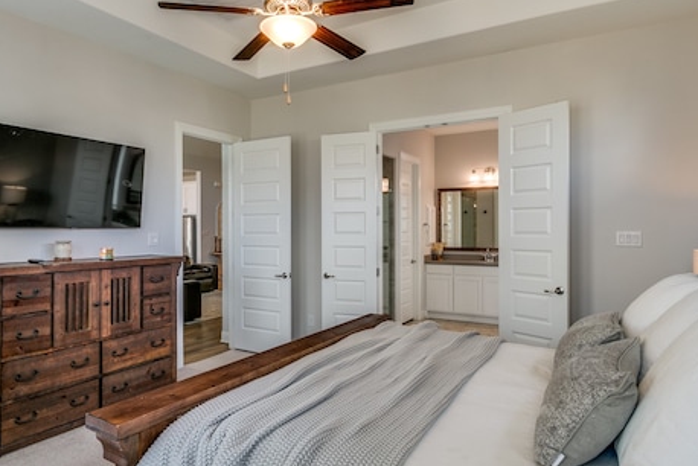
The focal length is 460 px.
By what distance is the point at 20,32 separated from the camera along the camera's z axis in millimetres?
3018

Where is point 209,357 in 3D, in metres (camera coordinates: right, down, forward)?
(-1.44, 1.27, 4.59)

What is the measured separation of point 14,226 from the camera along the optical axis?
2.88 meters

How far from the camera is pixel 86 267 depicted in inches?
114

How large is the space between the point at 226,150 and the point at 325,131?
115 cm

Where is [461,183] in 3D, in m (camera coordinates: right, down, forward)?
(1.71, -0.77, 7.21)

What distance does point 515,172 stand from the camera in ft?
12.3

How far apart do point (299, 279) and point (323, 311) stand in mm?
528

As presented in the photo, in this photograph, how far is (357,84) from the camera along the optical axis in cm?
465

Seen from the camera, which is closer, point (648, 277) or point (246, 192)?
point (648, 277)

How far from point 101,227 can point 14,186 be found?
2.34ft

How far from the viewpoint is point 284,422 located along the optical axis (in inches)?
54.4

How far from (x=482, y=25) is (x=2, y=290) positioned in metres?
3.66

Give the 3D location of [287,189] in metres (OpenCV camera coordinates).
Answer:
(-0.64, -0.45, 4.64)

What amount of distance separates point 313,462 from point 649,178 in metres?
3.40

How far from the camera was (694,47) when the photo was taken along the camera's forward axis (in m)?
3.38

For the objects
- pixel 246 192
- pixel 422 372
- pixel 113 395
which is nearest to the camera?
pixel 422 372

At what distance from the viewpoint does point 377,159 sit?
174 inches

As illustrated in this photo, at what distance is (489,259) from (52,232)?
5.48 m

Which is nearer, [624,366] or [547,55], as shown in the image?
[624,366]

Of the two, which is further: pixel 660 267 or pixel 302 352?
pixel 660 267

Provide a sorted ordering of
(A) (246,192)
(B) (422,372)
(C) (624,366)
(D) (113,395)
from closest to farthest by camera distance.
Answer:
(C) (624,366)
(B) (422,372)
(D) (113,395)
(A) (246,192)

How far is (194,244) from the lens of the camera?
881 cm
